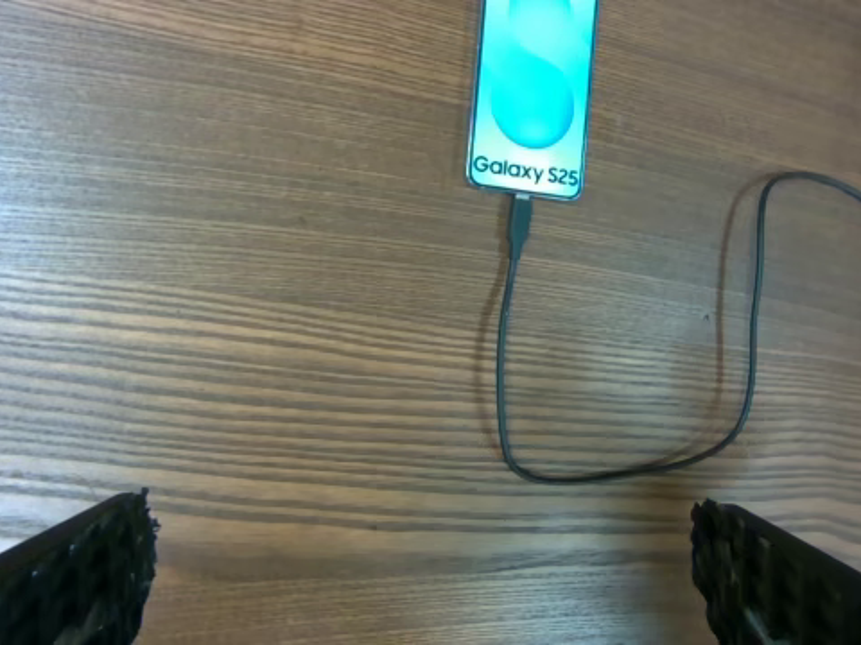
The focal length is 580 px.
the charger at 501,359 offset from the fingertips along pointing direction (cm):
22.5
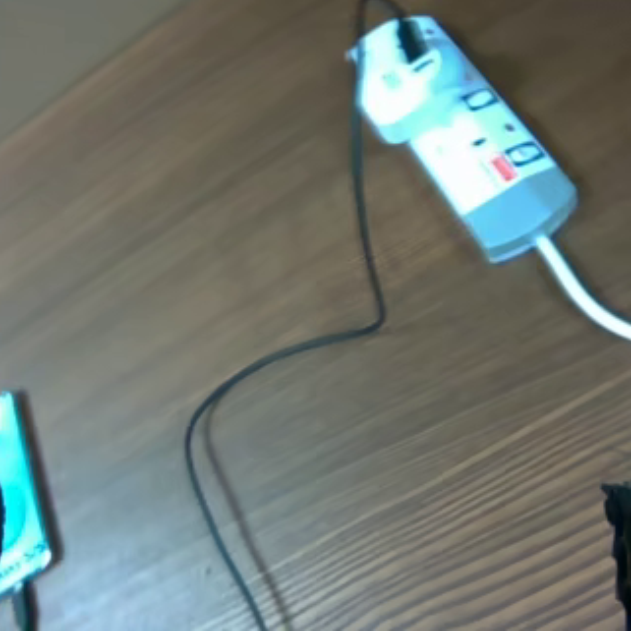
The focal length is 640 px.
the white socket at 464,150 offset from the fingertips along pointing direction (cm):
34.0
